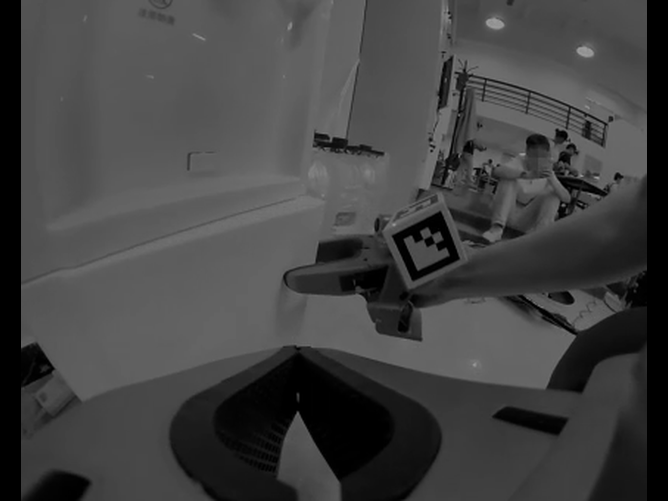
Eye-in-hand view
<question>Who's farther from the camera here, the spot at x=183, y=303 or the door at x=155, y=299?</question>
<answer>The spot at x=183, y=303.</answer>
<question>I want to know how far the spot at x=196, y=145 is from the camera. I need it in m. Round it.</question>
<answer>0.15 m.</answer>
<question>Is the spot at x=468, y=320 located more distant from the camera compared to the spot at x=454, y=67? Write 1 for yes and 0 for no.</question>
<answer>0</answer>
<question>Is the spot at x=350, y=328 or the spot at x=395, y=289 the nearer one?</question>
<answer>The spot at x=395, y=289.</answer>
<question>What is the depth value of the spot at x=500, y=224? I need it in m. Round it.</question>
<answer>1.50 m.</answer>
